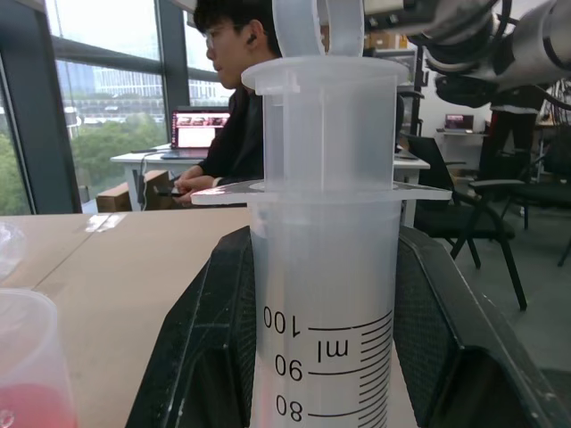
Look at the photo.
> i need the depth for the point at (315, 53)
Maybe 8.1 centimetres.
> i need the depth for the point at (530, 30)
Maybe 30.6 centimetres.
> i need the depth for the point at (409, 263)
Maybe 7.9 centimetres.
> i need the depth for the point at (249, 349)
Maybe 7.5 centimetres.
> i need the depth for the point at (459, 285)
Maybe 6.7 centimetres.
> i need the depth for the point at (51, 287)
Maybe 36.4 centimetres.
